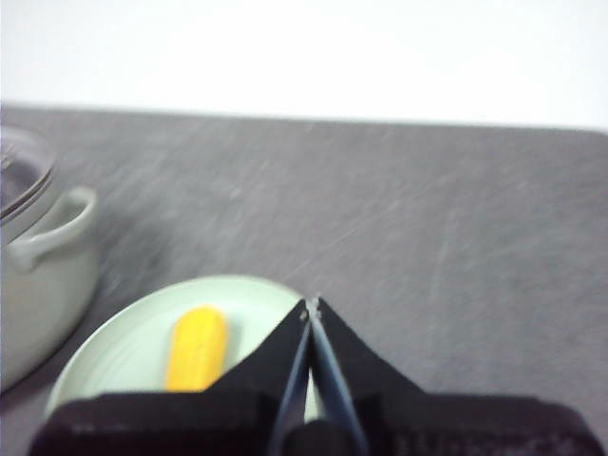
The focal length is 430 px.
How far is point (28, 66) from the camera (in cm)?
84.4
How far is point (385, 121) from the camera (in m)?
0.77
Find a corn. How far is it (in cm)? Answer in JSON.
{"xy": [197, 347], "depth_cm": 31.3}
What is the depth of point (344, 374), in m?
0.09
